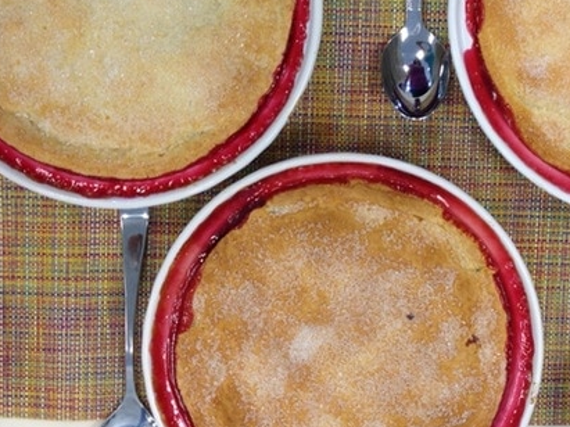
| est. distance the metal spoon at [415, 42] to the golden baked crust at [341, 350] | 0.223 metres |
